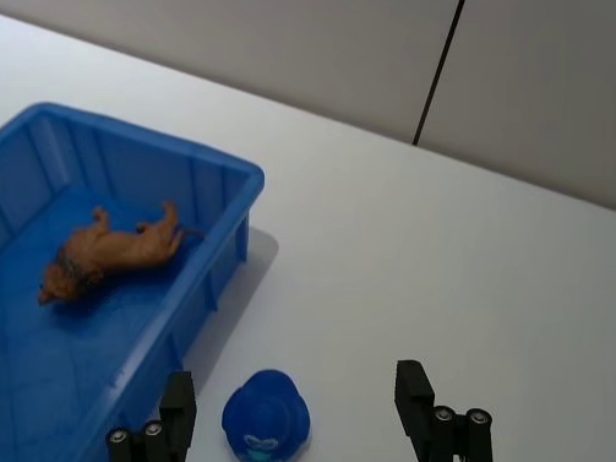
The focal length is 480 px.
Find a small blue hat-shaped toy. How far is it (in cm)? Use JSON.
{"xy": [265, 414], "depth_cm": 23.8}
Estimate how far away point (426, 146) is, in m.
0.450
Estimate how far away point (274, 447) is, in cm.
23.6
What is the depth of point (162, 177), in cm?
33.4
